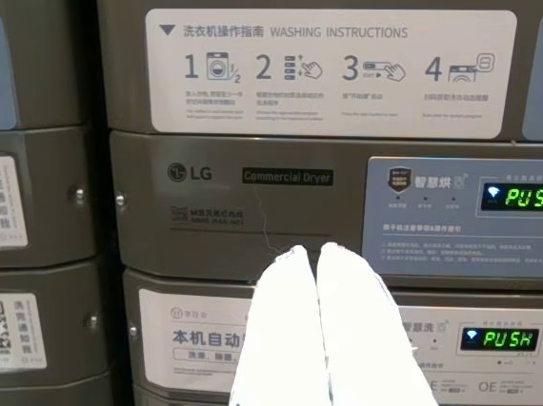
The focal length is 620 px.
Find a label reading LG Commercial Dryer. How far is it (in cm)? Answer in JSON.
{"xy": [263, 71], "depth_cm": 49.1}
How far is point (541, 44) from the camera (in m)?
0.466
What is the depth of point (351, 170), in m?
0.514
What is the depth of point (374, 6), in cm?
46.4
